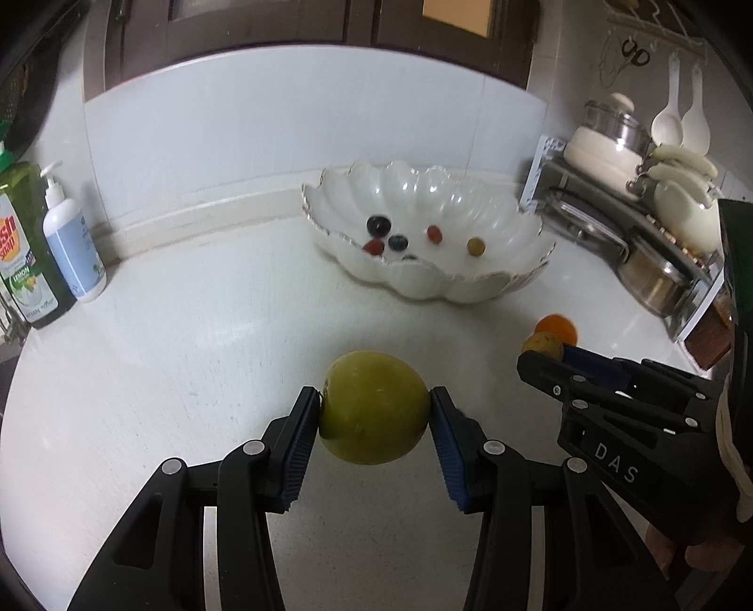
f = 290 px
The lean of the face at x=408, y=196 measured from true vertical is 39 degrees.
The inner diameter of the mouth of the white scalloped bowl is 10.5 inches.
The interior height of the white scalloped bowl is 2.4 inches.
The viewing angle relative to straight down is 47 degrees.
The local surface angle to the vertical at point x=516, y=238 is 39 degrees.
